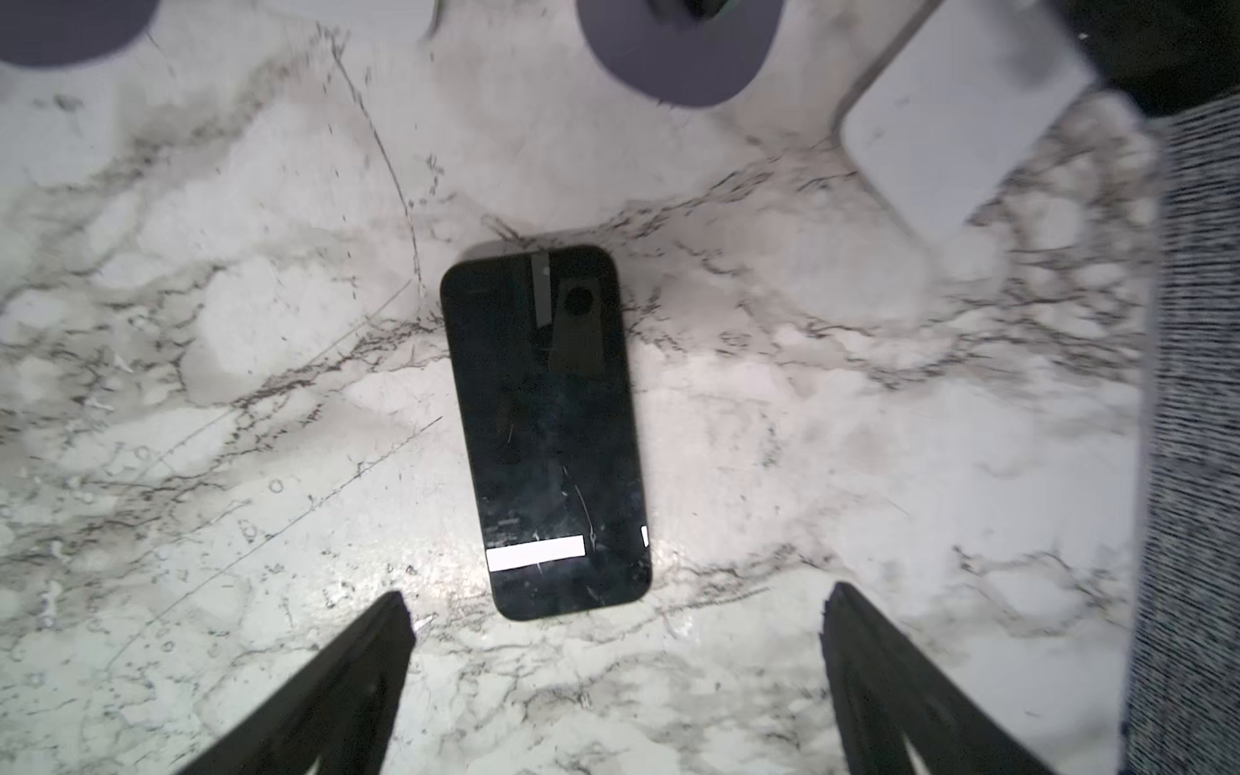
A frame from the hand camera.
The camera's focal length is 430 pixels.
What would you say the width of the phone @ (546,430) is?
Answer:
The span of the phone @ (546,430) from edge to edge is 7.0 cm.
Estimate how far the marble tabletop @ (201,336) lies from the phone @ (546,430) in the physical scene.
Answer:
The real-world distance between the phone @ (546,430) and the marble tabletop @ (201,336) is approximately 14.3 cm.
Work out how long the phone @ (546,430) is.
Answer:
A ruler laid along the phone @ (546,430) would read about 14.6 cm.
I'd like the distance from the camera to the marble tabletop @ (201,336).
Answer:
Looking through the camera, the marble tabletop @ (201,336) is about 17.4 cm away.
